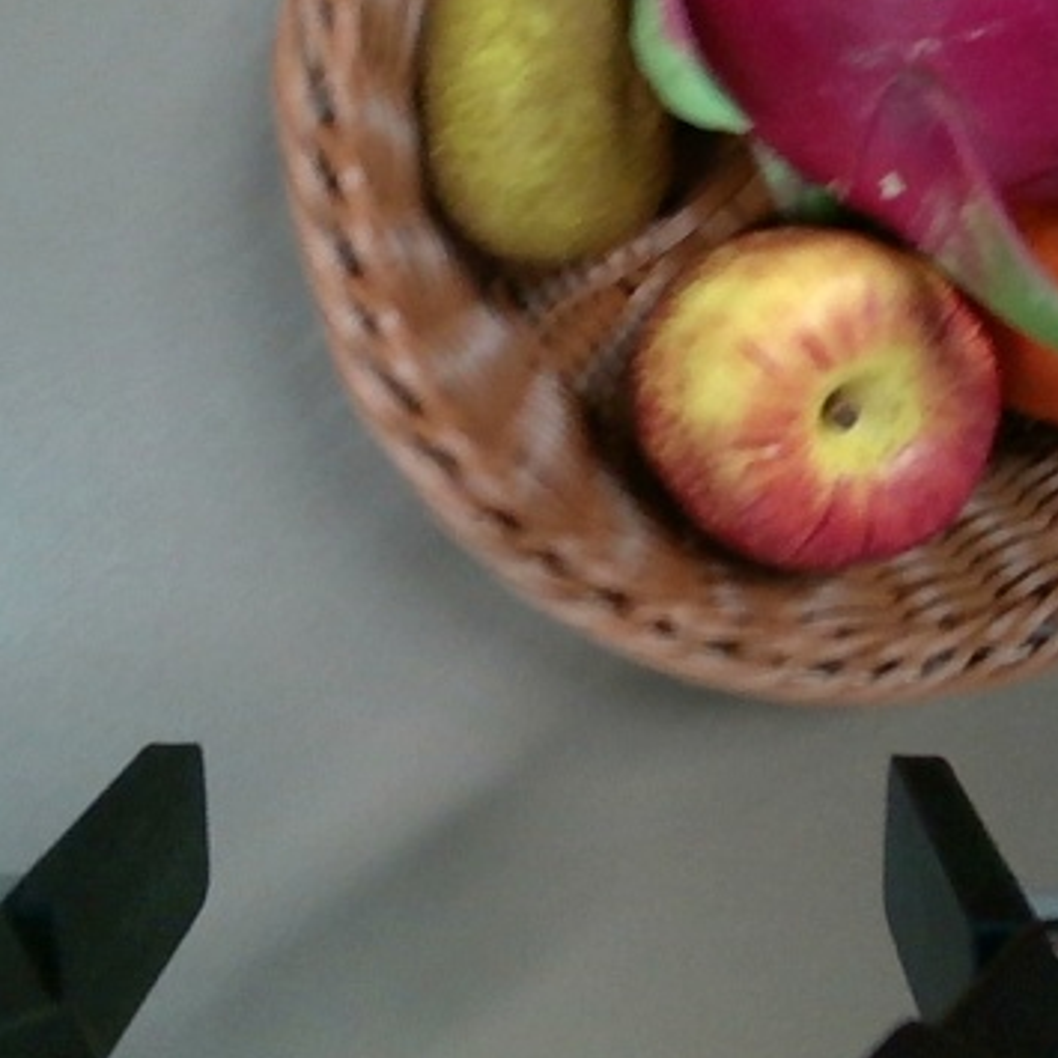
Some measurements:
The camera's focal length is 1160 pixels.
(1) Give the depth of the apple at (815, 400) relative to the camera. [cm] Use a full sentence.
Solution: The apple at (815, 400) has a depth from the camera of 22.2 cm.
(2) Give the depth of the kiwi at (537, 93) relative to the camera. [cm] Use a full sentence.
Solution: The kiwi at (537, 93) has a depth from the camera of 21.8 cm.
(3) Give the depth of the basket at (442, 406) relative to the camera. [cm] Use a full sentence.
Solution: The basket at (442, 406) has a depth from the camera of 21.8 cm.
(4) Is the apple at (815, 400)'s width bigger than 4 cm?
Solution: Yes
